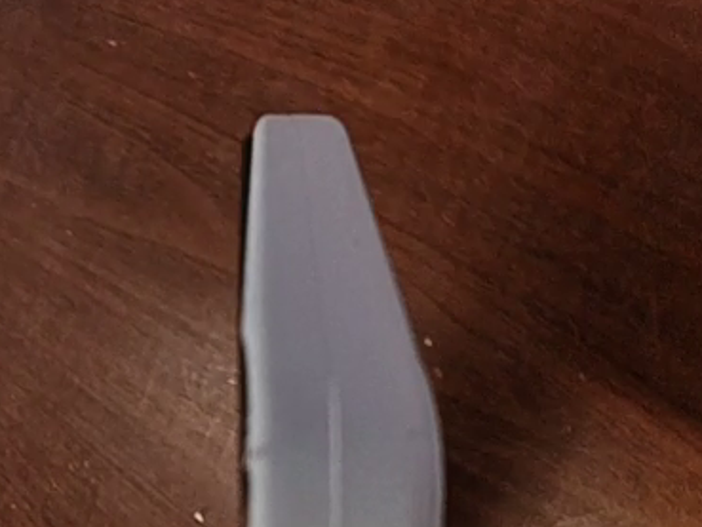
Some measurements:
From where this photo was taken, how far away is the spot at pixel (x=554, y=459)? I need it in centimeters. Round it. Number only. 15
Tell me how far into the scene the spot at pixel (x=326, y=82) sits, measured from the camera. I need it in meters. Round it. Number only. 0.17
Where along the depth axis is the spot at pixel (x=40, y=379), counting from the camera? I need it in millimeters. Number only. 230
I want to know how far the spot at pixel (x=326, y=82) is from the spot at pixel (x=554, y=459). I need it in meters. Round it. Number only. 0.11
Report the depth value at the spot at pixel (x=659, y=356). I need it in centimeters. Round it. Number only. 14
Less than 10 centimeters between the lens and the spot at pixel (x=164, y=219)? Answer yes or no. no
